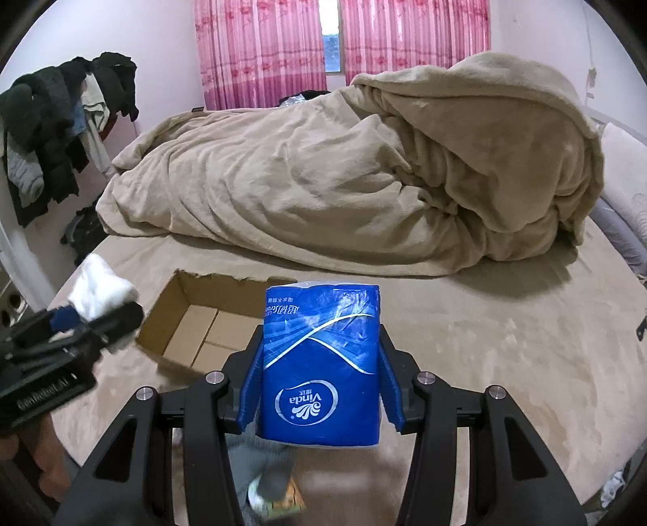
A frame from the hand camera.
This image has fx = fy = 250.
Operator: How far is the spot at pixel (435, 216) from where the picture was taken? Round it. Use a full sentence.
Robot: The depth of the spot at pixel (435, 216) is 0.37 metres.
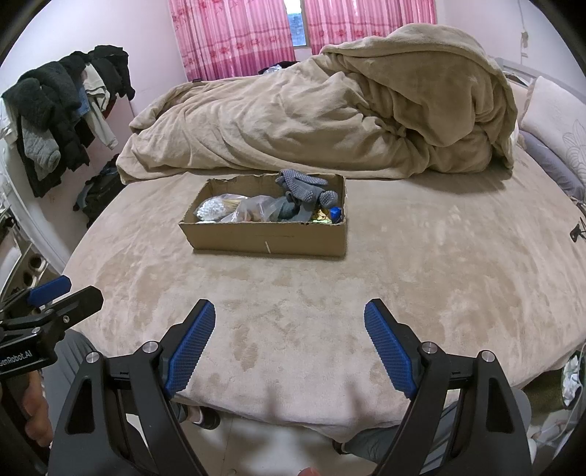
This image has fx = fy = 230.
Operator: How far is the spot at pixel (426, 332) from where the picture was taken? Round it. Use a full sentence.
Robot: The depth of the spot at pixel (426, 332) is 0.23 metres.
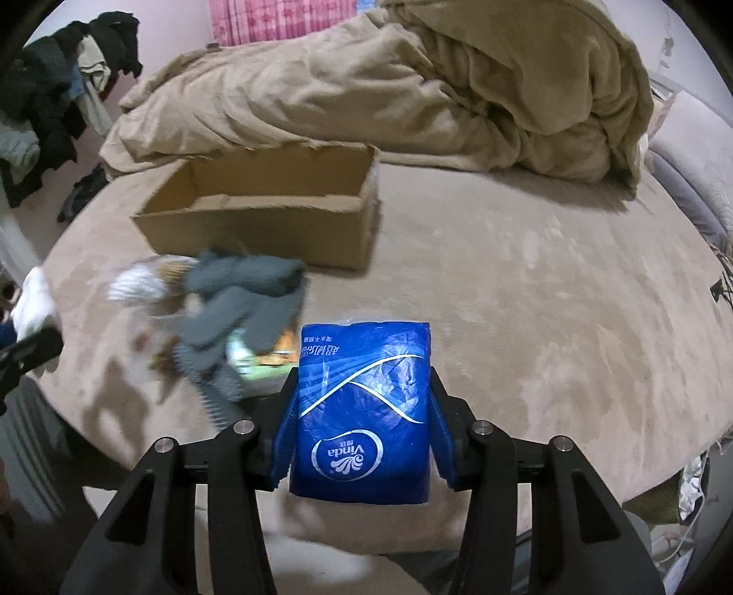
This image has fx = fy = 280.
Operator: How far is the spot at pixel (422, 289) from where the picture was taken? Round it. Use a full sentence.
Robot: The depth of the spot at pixel (422, 289) is 0.24 metres.
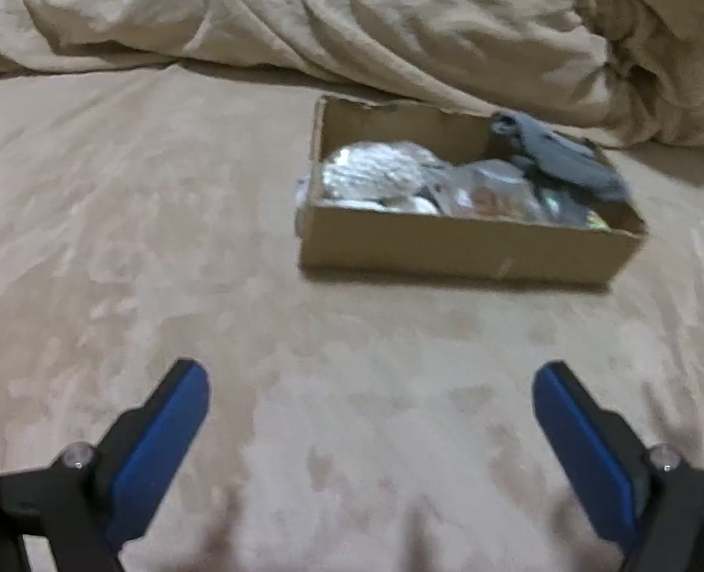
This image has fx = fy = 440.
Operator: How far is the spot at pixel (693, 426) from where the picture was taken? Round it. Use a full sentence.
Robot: The depth of the spot at pixel (693, 426) is 0.26 metres.
